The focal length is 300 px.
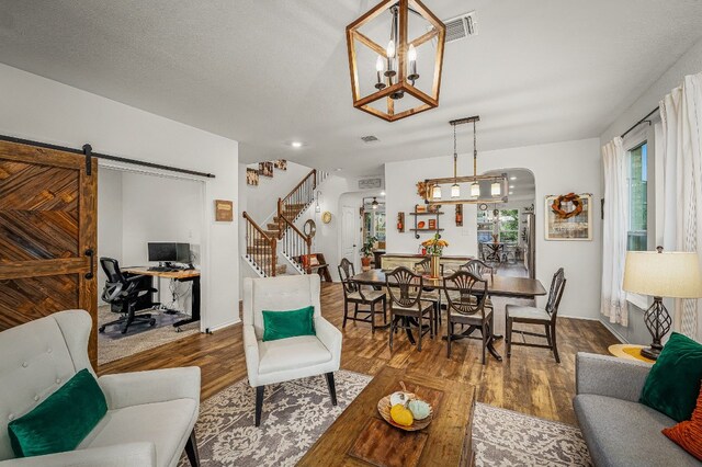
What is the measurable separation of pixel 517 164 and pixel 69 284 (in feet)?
20.8

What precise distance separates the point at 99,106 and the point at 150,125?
531 mm

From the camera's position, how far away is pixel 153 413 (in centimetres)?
163

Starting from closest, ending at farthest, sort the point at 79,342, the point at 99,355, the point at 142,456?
the point at 142,456 → the point at 79,342 → the point at 99,355

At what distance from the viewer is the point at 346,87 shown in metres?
3.03

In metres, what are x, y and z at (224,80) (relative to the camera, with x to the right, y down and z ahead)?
(-1.21, -1.46, 2.89)

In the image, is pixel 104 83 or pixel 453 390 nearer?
pixel 453 390

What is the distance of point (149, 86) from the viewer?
300 centimetres

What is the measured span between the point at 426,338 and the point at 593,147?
4086 millimetres

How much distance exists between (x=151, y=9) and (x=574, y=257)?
20.0ft

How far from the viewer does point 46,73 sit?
279 centimetres

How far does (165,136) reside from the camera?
3.87 m

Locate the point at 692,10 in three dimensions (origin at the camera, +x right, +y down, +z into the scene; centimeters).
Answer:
(226, -147, 200)

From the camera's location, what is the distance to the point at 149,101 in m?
3.36

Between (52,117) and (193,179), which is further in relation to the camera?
(193,179)

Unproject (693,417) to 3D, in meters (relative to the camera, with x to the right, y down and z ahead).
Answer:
(1.61, 0.86, 1.42)

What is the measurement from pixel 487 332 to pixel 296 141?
12.8ft

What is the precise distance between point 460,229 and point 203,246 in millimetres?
4554

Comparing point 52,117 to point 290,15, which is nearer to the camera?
point 290,15

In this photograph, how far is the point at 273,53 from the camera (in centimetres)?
244

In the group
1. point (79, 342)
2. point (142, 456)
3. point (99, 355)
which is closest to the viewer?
point (142, 456)

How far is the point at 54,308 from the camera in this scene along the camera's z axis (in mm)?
2777

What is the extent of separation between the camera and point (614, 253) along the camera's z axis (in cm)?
388
